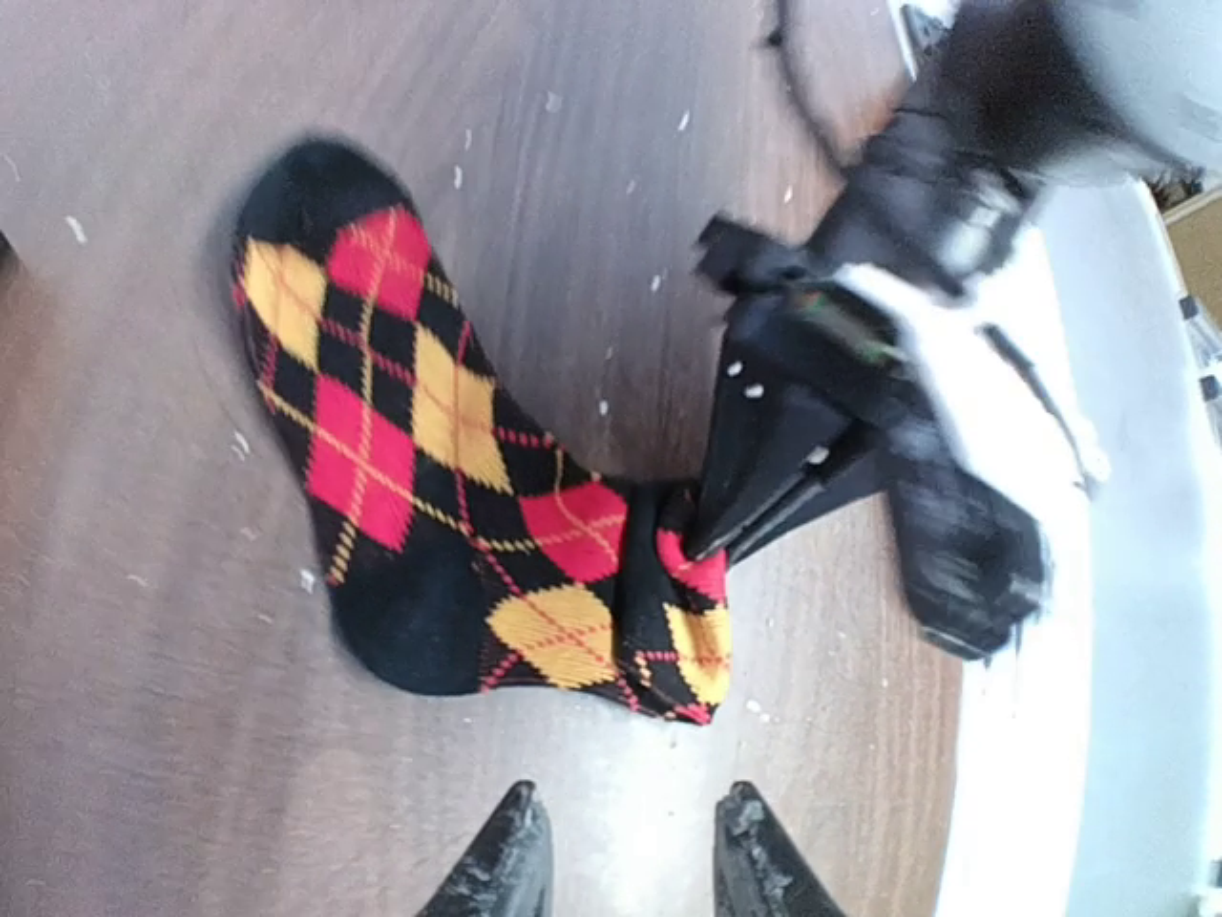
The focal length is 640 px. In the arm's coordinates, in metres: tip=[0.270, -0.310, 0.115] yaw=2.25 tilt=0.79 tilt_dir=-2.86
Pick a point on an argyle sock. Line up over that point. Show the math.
Argyle sock: at (489, 564)
Where the gripper would land: (511, 736)
Gap right in the image ≈ -0.010 m
Gap up in the image ≈ 0.053 m
Image right, in the arm's axes = (cos(yaw), sin(yaw)) = (cos(2.25), sin(2.25)) = (-0.628, 0.778)
Image up, in the arm's axes = (-sin(yaw), cos(yaw)) = (-0.778, -0.628)
Move = gap right × image right + gap up × image up = -0.010 × (-0.628, 0.778) + 0.053 × (-0.778, -0.628) = (-0.035, -0.041) m
Target = tip + move = (0.270, -0.310) + (-0.035, -0.041) = (0.235, -0.351) m
Length of the move = √((-0.035)² + (-0.041)²) = 0.054 m
Lined up before the move (within 0.02 m)? 0.054 ≥ 0.02, so no
